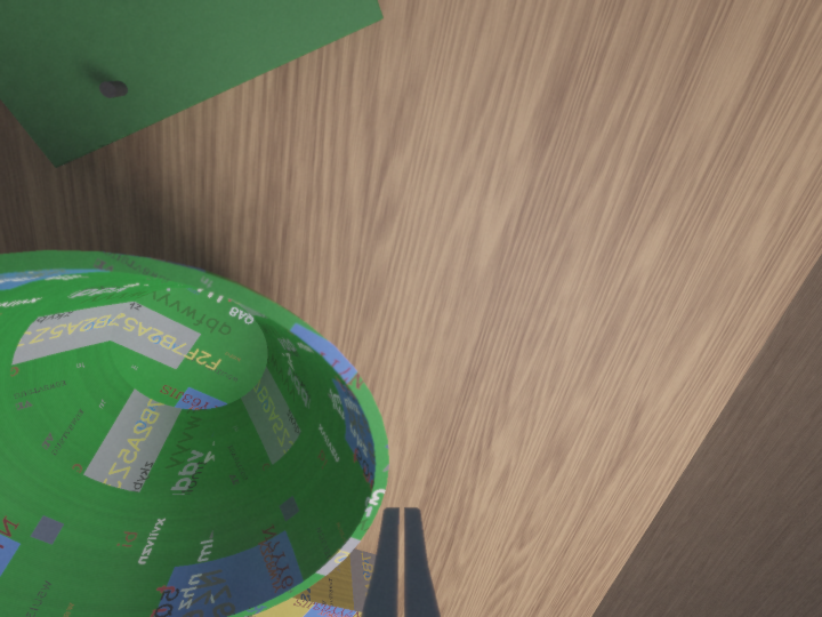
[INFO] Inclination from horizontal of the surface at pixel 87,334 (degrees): 60
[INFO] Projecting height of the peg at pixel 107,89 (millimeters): 9
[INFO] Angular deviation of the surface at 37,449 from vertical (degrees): 29
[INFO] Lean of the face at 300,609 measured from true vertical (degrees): 90
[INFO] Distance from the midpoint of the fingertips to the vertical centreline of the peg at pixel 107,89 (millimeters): 103
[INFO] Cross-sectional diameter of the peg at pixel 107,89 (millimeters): 4
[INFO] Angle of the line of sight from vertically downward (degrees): 30
